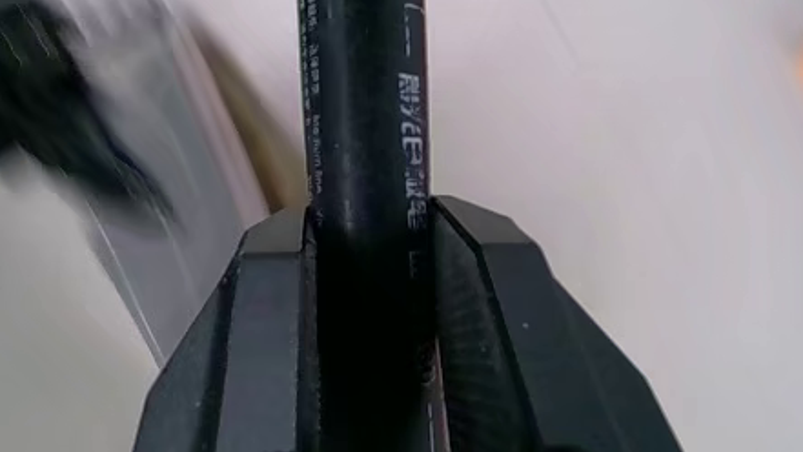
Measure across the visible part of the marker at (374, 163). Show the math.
Physical span ≈ 1.6 cm
Endpoints: (307, 166), (427, 161)
Span in pixels = sqrt((427 - 307)^2 + (166 - 161)^2) = 120 px
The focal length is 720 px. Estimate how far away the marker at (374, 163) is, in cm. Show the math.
Depth = focal length * physical span / span in pixels = 720 * 1.6 / 120 = 9.6 cm
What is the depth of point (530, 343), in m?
0.07
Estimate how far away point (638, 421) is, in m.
0.06
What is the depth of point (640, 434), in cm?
6.0
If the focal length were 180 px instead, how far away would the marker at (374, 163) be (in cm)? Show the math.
Depth = focal length * physical span / span in pixels = 180 * 1.6 / 120 = 2.4 cm
